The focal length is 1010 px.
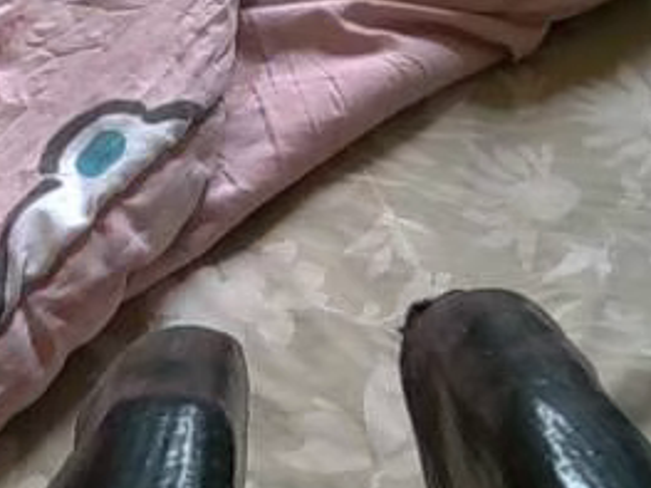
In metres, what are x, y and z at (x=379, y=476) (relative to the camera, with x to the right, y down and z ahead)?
(0.020, 0.085, 0.354)

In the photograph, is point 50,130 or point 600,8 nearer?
point 50,130

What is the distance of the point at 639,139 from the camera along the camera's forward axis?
0.492 metres

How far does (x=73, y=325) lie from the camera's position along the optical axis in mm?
361

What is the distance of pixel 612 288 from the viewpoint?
0.424m

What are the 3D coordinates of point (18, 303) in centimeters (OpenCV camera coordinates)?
(-10.8, 2.1, 34.6)

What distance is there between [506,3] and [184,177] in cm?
20.6

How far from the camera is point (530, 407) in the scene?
0.072 meters

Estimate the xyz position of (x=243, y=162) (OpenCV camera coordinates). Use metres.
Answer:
(-0.036, -0.035, 0.435)

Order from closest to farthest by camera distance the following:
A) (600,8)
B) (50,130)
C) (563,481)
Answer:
1. (563,481)
2. (50,130)
3. (600,8)

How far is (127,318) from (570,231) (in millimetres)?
200

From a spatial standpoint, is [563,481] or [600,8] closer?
[563,481]

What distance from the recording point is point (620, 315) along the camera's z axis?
1.358 feet

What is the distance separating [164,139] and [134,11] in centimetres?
8.2

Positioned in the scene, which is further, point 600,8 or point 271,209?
point 600,8

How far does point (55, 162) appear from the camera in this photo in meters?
0.391

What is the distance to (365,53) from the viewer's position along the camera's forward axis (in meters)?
0.487

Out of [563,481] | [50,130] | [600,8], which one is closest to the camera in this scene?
[563,481]

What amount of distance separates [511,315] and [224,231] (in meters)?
0.344

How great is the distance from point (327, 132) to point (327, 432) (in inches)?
5.96

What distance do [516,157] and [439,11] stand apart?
0.277 ft

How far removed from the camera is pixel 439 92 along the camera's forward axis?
20.10 inches

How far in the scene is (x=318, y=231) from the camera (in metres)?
0.441
